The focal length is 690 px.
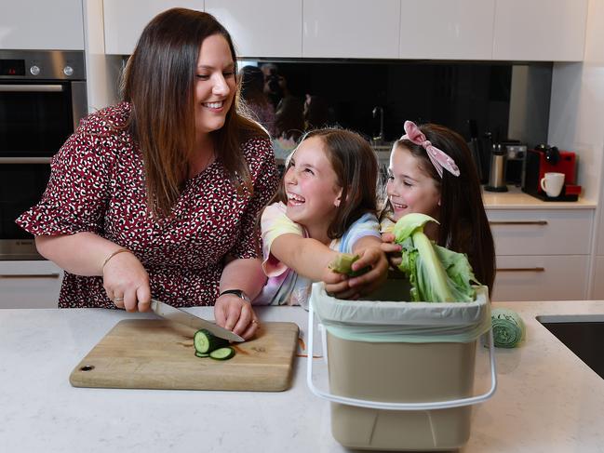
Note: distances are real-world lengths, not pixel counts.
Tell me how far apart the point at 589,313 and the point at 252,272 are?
73 cm

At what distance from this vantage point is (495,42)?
306cm

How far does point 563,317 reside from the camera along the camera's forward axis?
144 cm

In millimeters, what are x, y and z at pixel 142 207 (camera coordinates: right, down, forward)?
(-340, -40, 1465)

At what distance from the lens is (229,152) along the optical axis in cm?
153

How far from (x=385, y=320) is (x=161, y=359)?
49 cm

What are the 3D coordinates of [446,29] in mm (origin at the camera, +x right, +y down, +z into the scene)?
(635, -869, 3023)

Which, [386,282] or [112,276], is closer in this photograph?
[386,282]

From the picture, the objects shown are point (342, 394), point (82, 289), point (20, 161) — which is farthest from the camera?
point (20, 161)

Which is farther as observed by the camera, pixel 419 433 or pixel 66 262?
pixel 66 262

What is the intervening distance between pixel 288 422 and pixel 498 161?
2540 mm

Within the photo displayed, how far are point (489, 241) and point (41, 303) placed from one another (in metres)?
2.14

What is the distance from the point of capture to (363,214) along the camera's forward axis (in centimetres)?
143

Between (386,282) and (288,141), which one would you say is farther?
(288,141)

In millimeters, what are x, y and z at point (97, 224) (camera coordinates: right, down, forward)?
(-446, -4, 1496)

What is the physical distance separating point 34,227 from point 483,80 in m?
2.57

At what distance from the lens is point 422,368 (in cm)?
81

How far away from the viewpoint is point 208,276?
159cm

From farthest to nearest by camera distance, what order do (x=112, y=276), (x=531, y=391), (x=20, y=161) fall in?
(x=20, y=161) > (x=112, y=276) > (x=531, y=391)

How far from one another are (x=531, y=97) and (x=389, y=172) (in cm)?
232

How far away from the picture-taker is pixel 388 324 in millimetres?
787

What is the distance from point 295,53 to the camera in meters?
3.02

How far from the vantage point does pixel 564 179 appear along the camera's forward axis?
3.06 meters
